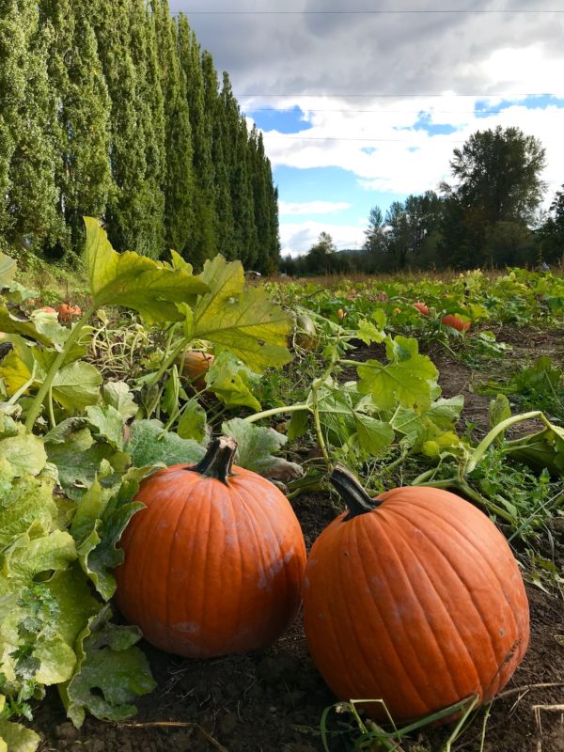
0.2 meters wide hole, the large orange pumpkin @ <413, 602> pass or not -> no
